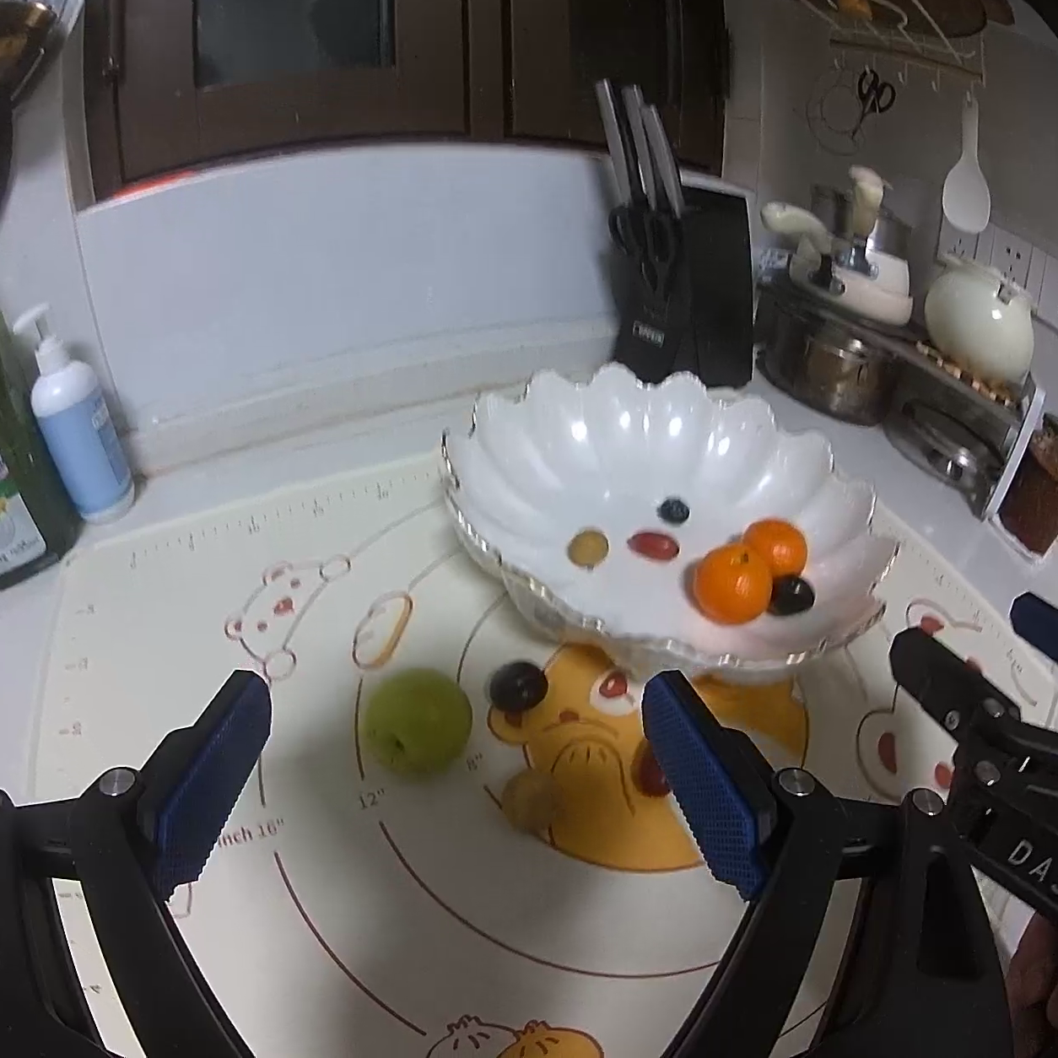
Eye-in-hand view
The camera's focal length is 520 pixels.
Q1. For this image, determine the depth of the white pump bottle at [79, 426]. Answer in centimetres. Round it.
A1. 31 cm.

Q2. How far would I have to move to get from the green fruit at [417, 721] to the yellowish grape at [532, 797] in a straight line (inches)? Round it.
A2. 2 in.

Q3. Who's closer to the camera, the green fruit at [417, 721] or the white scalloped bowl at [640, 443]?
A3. The green fruit.

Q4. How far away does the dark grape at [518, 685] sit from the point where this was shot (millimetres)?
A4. 231 mm.

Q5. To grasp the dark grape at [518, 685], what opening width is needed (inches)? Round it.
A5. 1 in.

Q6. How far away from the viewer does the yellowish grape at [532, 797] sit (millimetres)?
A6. 189 mm.

